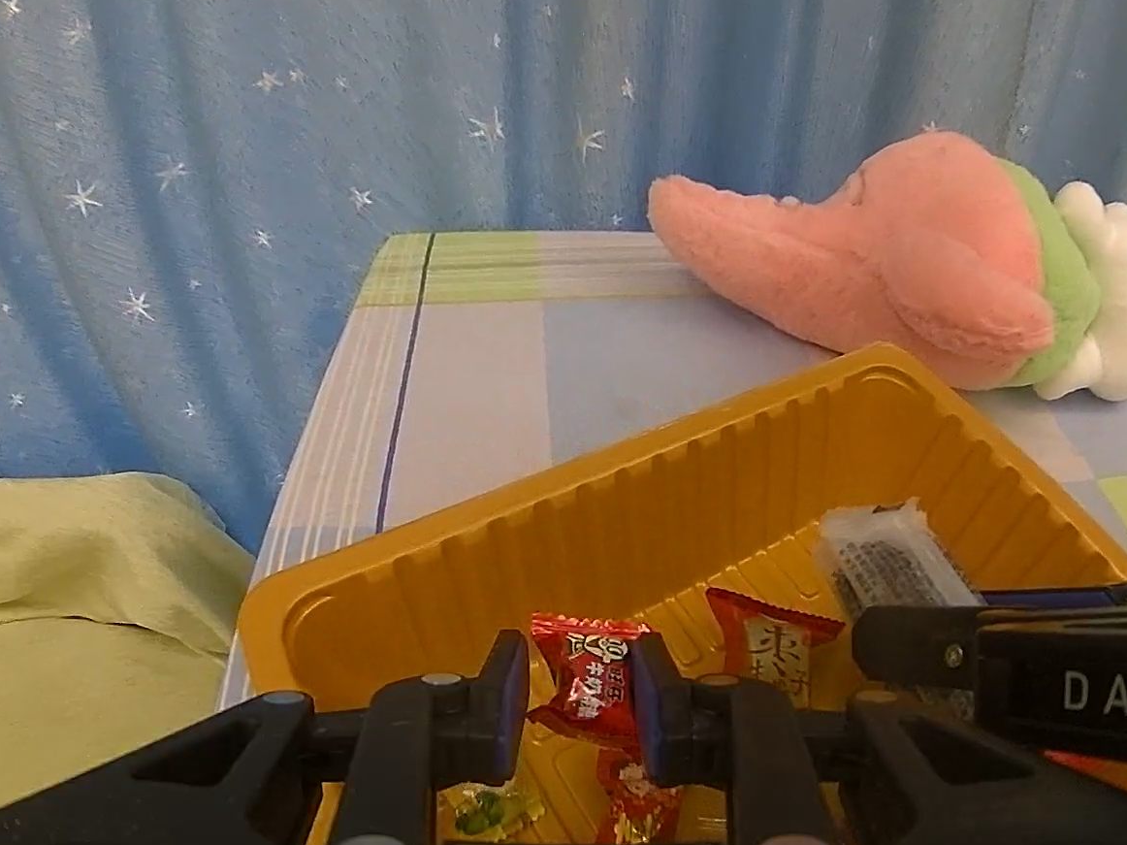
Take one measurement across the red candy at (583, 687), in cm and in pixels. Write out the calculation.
Real span ≈ 2.7 cm
Endpoints: (578, 737), (591, 619)
Span in the image = √((591 - 578)² + (737 - 619)²) = 119 px
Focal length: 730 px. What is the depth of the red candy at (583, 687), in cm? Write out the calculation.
Distance = focal length · real span / span in the image = 730 · 2.7 / 119 = 16.6 cm
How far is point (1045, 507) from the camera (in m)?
0.23
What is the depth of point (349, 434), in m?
0.34
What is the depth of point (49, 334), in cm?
60.5
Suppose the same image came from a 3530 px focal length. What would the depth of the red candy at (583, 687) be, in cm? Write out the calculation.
Distance = focal length · real span / span in the image = 3530 · 2.7 / 119 = 80.1 cm
